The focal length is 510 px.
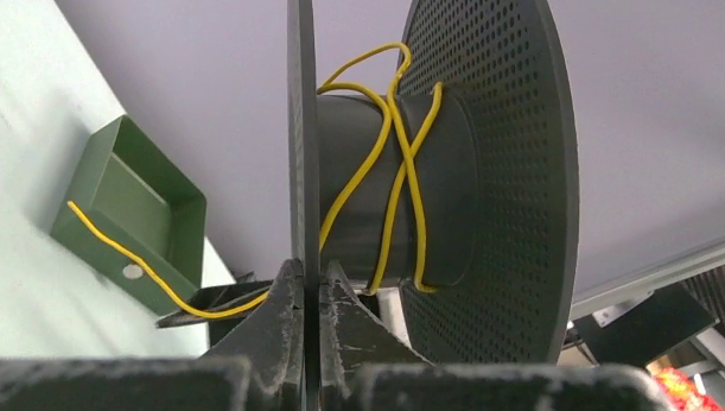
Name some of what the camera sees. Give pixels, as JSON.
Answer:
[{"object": "flange", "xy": [298, 97]}, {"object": "yellow cable", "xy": [395, 196]}]

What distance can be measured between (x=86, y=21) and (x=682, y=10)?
89.5cm

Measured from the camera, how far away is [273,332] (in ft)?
0.286

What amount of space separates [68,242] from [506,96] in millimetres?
518

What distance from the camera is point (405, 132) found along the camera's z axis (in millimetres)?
180

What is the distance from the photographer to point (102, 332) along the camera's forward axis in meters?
0.522

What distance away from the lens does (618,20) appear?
769 mm

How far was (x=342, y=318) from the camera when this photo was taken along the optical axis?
0.310ft

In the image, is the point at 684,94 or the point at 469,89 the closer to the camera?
the point at 469,89

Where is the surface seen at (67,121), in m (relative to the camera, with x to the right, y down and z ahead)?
(-0.377, -0.107, 0.618)

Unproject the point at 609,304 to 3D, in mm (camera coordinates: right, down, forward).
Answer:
(417, 168, 901)

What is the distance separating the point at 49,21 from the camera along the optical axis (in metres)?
0.670

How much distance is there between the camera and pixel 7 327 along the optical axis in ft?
1.378

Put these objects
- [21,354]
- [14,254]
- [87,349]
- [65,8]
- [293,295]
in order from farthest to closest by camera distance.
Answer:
[65,8] > [87,349] > [14,254] > [21,354] > [293,295]

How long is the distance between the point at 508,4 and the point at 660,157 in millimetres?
808

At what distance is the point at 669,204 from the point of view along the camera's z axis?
0.864 m

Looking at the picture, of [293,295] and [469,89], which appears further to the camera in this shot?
[469,89]

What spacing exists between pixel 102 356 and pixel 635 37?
2.707 ft
